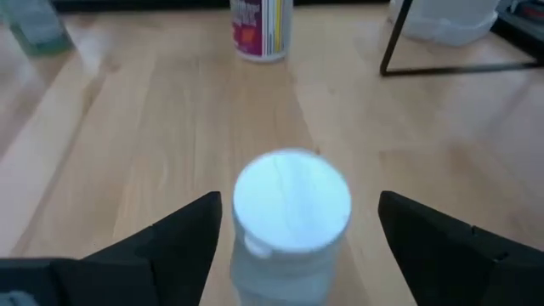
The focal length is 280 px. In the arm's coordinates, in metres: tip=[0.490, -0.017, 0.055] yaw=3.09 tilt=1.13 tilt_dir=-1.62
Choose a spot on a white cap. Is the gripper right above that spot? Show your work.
White cap: pixel (291, 202)
Spot straight below the gripper: (299, 201)
Gap right in the picture ≈ -0.004 m
Gap up in the picture ≈ -0.011 m
Picture right, in the arm's axes = (cos(yaw), sin(yaw)) = (cos(3.09), sin(3.09)) = (-0.999, 0.052)
Picture up, in the arm's axes = (-sin(yaw), cos(yaw)) = (-0.052, -0.999)
Move = gap right · picture right + gap up · picture up = -0.004 · (-0.999, 0.052) + (-0.011) · (-0.052, -0.999) = (0.005, 0.011) m
Goal = tip + move = (0.490, -0.017) + (0.005, 0.011) = (0.495, -0.006) m
Length of the move = √(0.005² + 0.011²) = 0.012 m
Lined up (within 0.02 m)? 0.012 < 0.02, so yes
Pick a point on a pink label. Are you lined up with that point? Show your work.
Pink label: pixel (257, 31)
Spot straight below the gripper: (299, 201)
Gap right in the picture ≈ -0.027 m
Gap up in the picture ≈ 0.219 m
Picture right, in the arm's axes = (cos(yaw), sin(yaw)) = (cos(3.09), sin(3.09)) = (-0.999, 0.052)
Picture up, in the arm's axes = (-sin(yaw), cos(yaw)) = (-0.052, -0.999)
Move = gap right · picture right + gap up · picture up = -0.027 · (-0.999, 0.052) + 0.219 · (-0.052, -0.999) = (0.016, -0.220) m
Goal = tip + move = (0.490, -0.017) + (0.016, -0.220) = (0.506, -0.237) m
Length of the move = √(0.016² + (-0.220)²) = 0.221 m
Lined up (within 0.02 m)? 0.221 ≥ 0.02, so no
